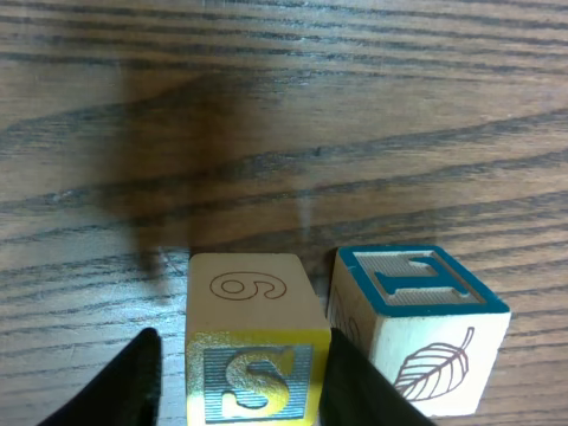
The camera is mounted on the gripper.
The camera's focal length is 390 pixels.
hand lined up w/ the reddish-brown drawing @ (x=236, y=285) to within 3 centimetres? Write 1 for yes and 0 for no.
Answer: 1
Estimate the gripper-frame move that brings the fingertips to the wooden block @ (x=259, y=331).
Answer: right: 1 centimetre / up: 2 centimetres / back: 1 centimetre
Is the leaf drawing @ (x=432, y=372) inside 9 centimetres of the manipulator's finger tips? Write 1 for yes and 0 for no.
Answer: 1
